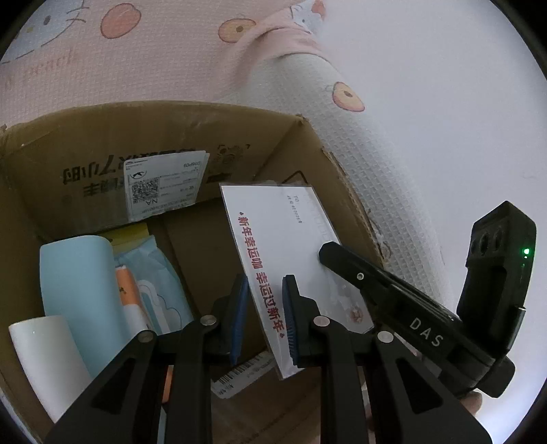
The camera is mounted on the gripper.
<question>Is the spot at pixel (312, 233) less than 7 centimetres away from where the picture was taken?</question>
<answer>no</answer>
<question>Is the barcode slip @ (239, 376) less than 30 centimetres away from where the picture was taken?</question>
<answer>yes</answer>
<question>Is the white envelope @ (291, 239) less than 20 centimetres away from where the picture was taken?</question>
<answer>yes</answer>
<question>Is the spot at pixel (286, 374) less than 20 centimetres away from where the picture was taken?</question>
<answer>yes</answer>
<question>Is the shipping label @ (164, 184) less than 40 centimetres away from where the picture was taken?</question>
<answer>yes</answer>
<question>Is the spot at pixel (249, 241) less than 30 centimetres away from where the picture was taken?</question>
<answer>yes</answer>
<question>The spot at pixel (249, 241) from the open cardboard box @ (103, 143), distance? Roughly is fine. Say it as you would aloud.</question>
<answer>thirteen centimetres</answer>
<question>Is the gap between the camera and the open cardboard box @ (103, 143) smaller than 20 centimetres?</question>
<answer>yes</answer>
